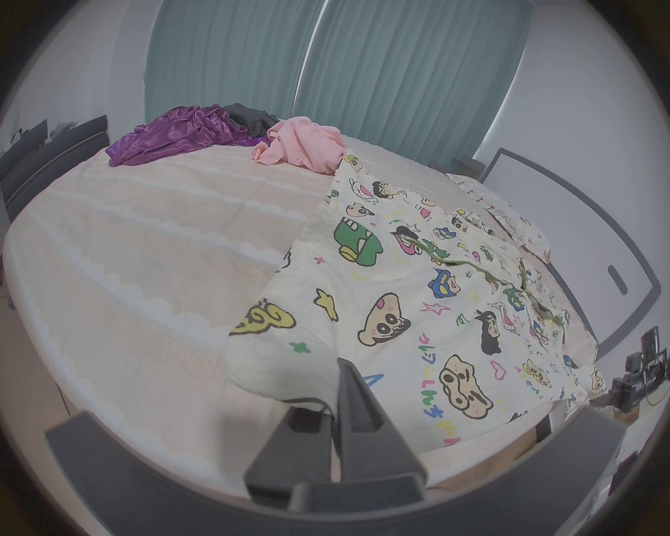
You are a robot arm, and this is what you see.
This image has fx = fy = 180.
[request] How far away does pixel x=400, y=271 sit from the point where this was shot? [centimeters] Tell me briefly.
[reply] The distance between the lens and pixel x=400, y=271 is 15.7 centimetres.
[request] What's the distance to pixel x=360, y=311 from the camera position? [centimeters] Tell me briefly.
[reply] Looking through the camera, pixel x=360, y=311 is about 11.8 centimetres away.
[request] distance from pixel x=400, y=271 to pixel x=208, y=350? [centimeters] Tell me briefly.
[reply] Between pixel x=400, y=271 and pixel x=208, y=350, the distance is 15.6 centimetres.
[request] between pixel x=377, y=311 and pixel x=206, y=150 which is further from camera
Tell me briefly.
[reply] Of pixel x=377, y=311 and pixel x=206, y=150, the one with the larger depth is pixel x=206, y=150.
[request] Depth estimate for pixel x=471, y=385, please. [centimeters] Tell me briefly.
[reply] Relative to the camera, pixel x=471, y=385 sits at a depth of 9.3 centimetres.
